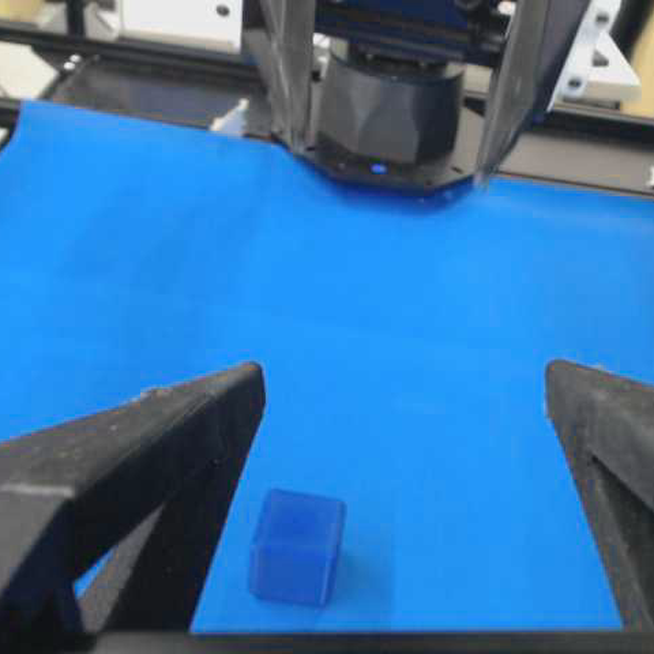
Query: Which is closer: the blue cloth at column 161, row 255, the blue block?
A: the blue cloth
B: the blue block
Result: B
Query: How wide should I open the fingers to get around the blue block?
A: 3.9 cm
B: 38.6 cm
C: 8.3 cm
D: 17.9 cm
Result: A
